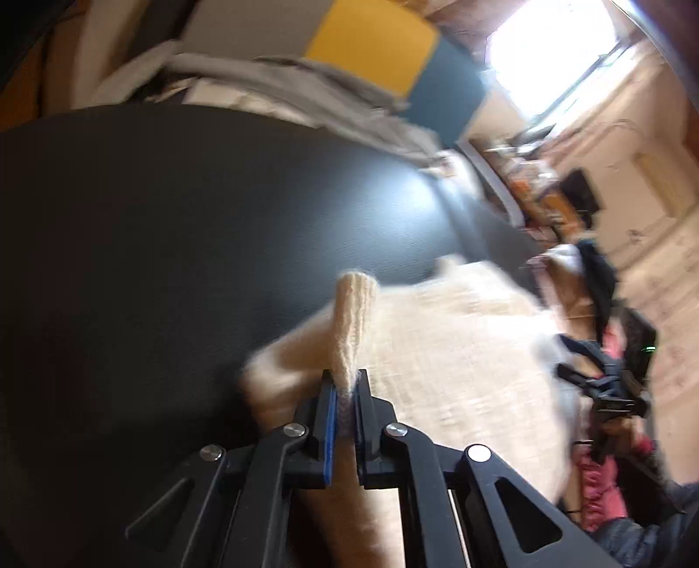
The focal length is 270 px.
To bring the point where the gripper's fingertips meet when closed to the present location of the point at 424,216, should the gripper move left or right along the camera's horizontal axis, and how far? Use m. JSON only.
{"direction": "right", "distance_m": 0.103}

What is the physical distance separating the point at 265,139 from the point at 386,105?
62.0 centimetres

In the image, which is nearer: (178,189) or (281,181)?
(178,189)

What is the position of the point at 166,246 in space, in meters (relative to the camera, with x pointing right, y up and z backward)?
(-0.109, 0.035, -0.136)

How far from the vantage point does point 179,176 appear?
0.538 ft

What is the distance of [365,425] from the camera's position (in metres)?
0.075

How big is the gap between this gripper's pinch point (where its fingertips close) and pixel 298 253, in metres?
0.094

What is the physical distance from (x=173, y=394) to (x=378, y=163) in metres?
0.360

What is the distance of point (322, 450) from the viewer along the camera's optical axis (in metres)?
0.064

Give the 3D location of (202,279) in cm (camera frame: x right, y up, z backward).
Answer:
(-8.2, 1.4, -14.0)

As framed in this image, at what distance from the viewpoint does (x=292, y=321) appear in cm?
15.8

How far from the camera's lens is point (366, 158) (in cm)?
32.6

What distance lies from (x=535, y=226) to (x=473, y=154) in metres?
0.797

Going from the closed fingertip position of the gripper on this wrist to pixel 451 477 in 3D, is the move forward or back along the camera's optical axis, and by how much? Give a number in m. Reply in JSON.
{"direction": "back", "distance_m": 0.074}

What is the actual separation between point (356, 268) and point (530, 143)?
1.869 m

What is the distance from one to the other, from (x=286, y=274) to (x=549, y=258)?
612mm

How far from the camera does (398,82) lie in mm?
659

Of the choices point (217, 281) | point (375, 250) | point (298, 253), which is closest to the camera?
point (217, 281)

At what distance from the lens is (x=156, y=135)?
0.558 ft

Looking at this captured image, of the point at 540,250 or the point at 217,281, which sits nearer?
the point at 217,281

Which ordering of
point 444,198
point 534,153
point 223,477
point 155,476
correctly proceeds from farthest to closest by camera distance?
point 534,153, point 444,198, point 155,476, point 223,477

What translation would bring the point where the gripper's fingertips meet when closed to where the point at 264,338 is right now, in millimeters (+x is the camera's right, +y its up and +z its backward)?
(-44, 15, -13)

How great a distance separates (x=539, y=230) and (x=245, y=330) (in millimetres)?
1926

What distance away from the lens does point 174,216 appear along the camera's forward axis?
0.147 meters

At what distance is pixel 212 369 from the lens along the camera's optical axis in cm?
12.1

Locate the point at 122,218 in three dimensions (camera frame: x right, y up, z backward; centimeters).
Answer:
(-14.6, 5.6, -12.6)
